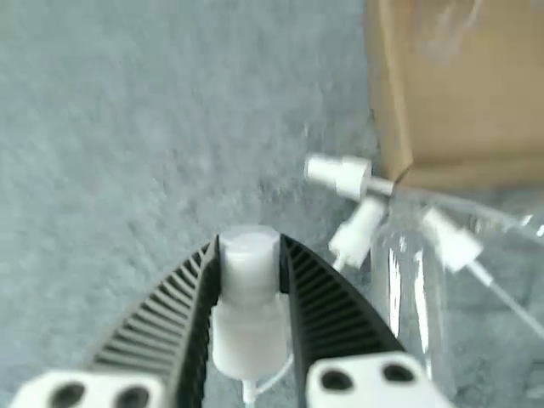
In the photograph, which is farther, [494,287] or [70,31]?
[70,31]

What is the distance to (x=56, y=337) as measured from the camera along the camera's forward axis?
0.263m

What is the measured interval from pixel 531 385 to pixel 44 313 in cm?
31.3

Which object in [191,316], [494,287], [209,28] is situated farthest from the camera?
[209,28]

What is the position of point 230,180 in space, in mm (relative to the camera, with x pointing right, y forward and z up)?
(-29, 278, 20)

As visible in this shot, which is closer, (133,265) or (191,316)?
(191,316)

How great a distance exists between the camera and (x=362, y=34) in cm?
30.5

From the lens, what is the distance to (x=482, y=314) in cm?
23.2

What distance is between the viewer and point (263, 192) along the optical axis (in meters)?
0.272

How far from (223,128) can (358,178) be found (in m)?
0.110

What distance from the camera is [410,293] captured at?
24.0 centimetres

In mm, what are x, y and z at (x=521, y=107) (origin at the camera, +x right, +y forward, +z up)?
(176, 269, 71)

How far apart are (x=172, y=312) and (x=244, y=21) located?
0.970ft

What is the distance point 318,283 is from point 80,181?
0.818 feet

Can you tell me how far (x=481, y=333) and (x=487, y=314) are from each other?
1.2 centimetres

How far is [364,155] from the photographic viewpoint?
0.272 meters

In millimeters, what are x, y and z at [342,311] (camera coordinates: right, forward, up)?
(18, 98, -26)

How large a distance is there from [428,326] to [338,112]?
15.9 centimetres

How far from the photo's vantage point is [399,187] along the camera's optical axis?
0.257 m

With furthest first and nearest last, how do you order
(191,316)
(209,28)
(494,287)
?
(209,28), (494,287), (191,316)

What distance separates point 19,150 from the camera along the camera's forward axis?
12.39 inches

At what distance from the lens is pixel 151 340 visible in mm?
88

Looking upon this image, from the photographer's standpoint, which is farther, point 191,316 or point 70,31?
point 70,31
